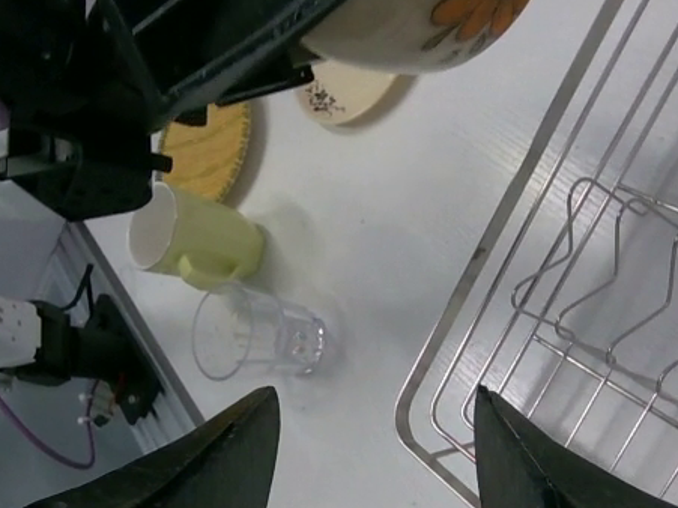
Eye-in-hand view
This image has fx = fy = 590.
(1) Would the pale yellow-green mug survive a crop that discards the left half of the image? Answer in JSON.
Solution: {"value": "no"}
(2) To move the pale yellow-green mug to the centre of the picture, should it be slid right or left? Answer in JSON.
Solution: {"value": "right"}
